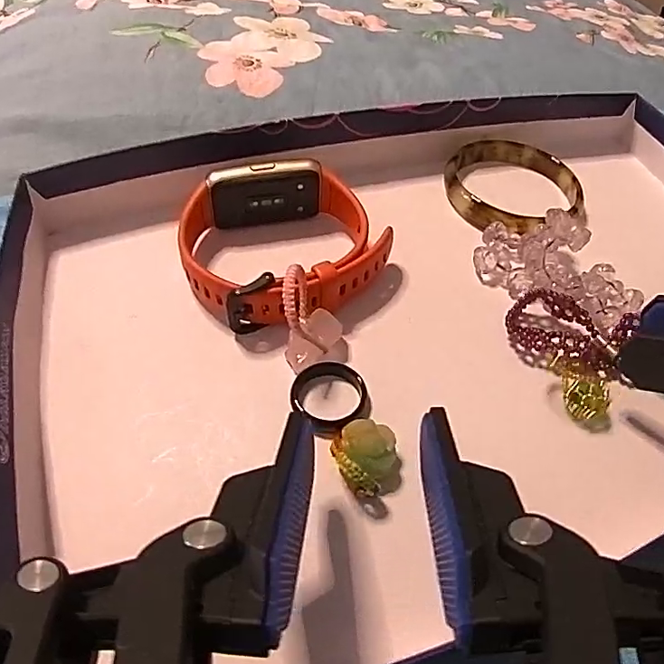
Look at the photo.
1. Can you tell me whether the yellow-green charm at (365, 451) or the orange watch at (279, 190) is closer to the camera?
yellow-green charm
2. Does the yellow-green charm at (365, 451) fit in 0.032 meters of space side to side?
yes
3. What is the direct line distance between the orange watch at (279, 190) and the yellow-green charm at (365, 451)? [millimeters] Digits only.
103
